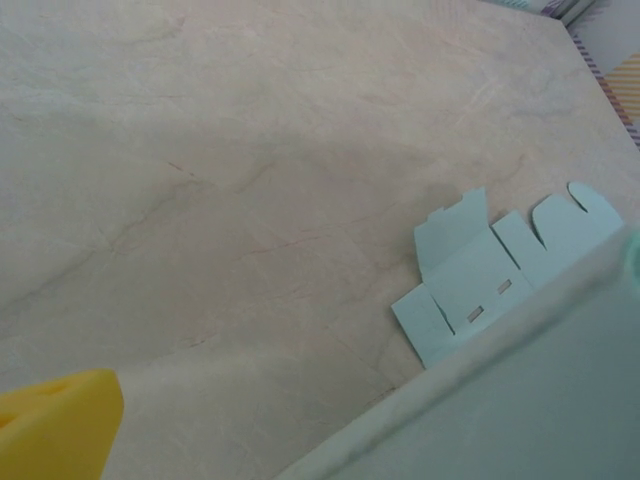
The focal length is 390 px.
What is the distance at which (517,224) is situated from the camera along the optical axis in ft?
1.19

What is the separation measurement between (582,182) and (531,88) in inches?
5.24

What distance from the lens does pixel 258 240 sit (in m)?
0.26

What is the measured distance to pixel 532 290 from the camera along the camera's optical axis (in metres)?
0.33

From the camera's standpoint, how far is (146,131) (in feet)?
0.85

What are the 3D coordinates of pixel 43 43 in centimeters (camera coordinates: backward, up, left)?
(-25.6, 13.0, 17.8)

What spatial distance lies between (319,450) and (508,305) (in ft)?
0.64

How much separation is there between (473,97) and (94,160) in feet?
1.22

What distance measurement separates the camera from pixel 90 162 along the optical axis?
9.29 inches

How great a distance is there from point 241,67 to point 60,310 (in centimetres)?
22.0

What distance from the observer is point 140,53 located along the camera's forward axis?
0.28 meters

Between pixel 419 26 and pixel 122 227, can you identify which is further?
pixel 419 26

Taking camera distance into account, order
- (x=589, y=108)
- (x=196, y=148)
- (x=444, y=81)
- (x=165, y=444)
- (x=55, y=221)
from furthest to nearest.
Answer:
(x=589, y=108) → (x=444, y=81) → (x=196, y=148) → (x=55, y=221) → (x=165, y=444)

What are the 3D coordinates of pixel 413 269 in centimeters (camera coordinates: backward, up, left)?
(-29.5, -2.1, -7.4)

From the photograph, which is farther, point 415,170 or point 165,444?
point 415,170

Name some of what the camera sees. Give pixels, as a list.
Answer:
- raised teal panel [520,400]

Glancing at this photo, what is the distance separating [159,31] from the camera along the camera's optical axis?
0.30m

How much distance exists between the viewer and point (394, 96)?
37.0 centimetres
